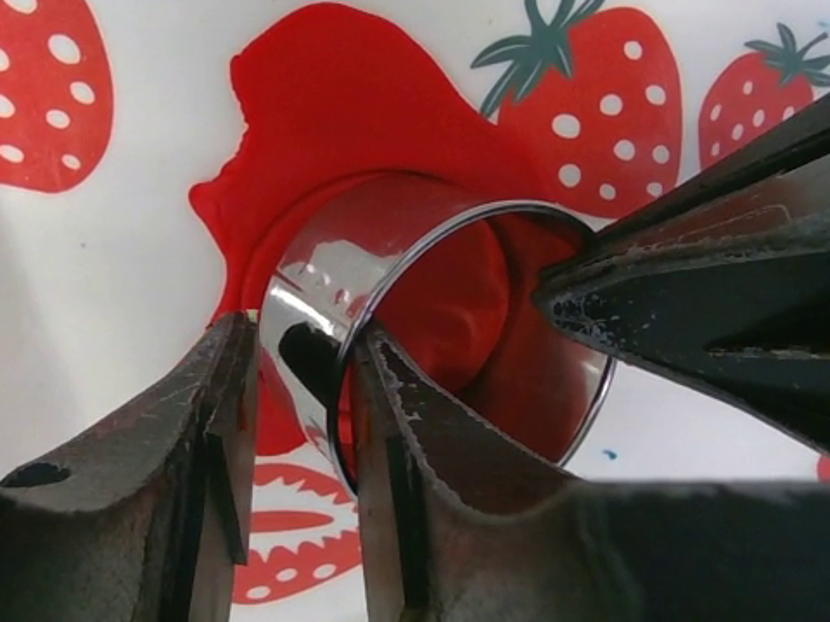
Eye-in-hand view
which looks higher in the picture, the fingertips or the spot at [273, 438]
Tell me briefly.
In the picture, the fingertips appear higher than the spot at [273, 438].
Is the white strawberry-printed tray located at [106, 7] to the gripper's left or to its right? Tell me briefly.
Left for the white strawberry-printed tray.
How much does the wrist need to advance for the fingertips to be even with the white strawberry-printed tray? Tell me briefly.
About 4.8cm.
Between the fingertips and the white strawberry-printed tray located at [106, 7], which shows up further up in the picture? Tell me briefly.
The white strawberry-printed tray located at [106, 7] is further up in the picture.
